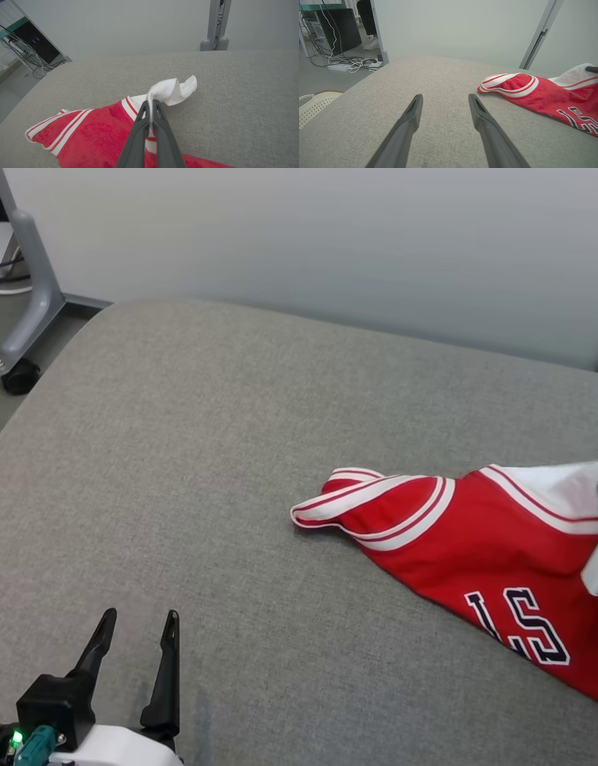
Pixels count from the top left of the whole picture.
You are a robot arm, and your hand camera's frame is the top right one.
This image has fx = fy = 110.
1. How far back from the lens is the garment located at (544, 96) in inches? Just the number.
9.1
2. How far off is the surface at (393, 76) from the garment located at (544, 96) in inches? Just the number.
14.4
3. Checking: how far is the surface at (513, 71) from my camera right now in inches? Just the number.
16.3
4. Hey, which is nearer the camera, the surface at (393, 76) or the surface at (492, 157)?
surface at (492, 157)
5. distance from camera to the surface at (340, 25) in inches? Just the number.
52.6
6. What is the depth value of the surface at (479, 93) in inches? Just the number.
11.0
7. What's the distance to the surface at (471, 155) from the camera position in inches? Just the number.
6.7
